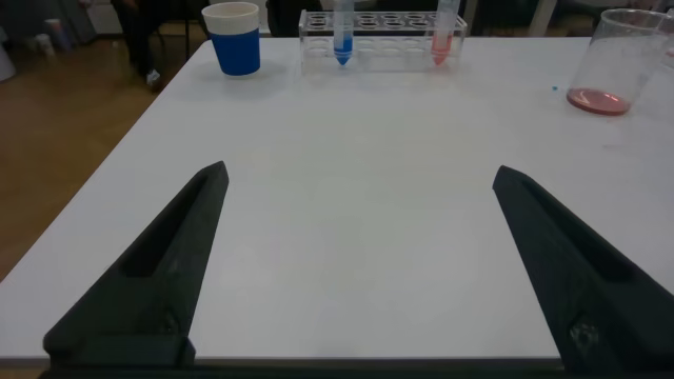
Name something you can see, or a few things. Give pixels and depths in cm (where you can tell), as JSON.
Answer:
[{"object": "red tube", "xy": [444, 38], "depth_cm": 48.8}, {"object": "beaker", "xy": [617, 63]}, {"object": "blue tube", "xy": [342, 38], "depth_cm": 48.4}]

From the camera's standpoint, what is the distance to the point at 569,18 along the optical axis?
9.945 ft

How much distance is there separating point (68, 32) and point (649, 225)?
3.45 m

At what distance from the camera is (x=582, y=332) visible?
0.08 meters

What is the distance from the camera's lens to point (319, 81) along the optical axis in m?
0.50

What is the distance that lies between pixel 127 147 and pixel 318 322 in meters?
0.30

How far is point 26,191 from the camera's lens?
1.39m

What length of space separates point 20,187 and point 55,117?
23.95 inches

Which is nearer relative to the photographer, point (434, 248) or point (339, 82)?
point (434, 248)

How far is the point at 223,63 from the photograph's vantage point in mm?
495

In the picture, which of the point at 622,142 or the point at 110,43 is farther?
the point at 110,43

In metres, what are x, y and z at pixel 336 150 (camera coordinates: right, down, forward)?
(0.006, -0.042, 0.375)

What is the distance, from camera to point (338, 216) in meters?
0.30

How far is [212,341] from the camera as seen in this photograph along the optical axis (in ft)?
0.72

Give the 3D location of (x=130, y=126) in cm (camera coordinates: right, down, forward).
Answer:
(-104.6, -31.9, 175.7)

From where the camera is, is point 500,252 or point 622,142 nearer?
point 500,252

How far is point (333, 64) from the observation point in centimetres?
53.9

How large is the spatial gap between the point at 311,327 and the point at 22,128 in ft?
7.34
